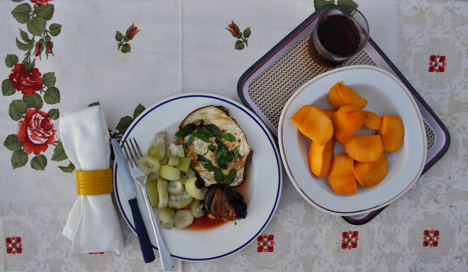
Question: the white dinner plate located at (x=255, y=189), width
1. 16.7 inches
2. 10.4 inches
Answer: 2

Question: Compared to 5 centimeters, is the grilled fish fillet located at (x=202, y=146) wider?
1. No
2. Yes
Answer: 2

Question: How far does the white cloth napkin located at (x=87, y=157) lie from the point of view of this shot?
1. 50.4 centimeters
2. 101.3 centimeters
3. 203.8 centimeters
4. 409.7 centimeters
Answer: 1

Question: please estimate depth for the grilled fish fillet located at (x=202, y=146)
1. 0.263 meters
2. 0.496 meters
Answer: 2

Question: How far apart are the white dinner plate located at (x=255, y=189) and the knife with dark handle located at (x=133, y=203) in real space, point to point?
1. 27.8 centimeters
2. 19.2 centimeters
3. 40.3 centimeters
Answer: 2

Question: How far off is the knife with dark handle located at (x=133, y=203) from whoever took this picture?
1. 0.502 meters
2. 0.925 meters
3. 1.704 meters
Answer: 1

